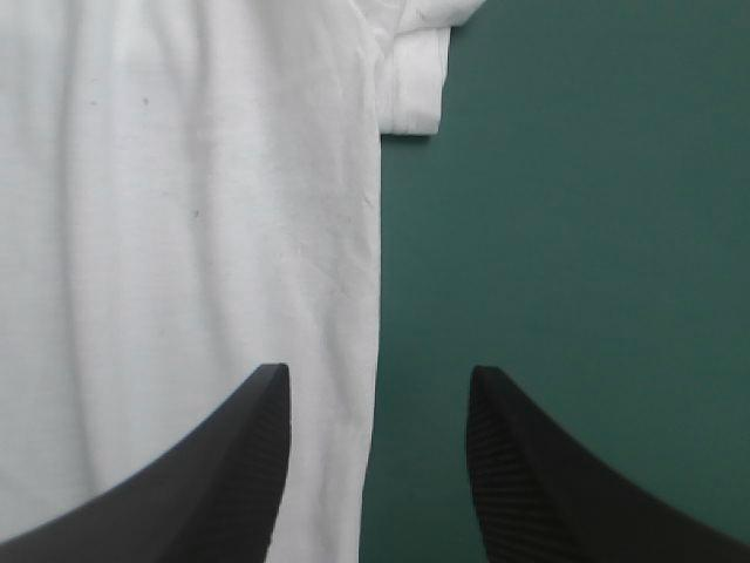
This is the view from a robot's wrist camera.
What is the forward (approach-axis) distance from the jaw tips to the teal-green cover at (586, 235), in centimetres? 14.6 centimetres
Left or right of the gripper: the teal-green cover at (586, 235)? right
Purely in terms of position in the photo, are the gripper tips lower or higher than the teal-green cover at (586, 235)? lower
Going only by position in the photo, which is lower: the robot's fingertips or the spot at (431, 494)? the spot at (431, 494)
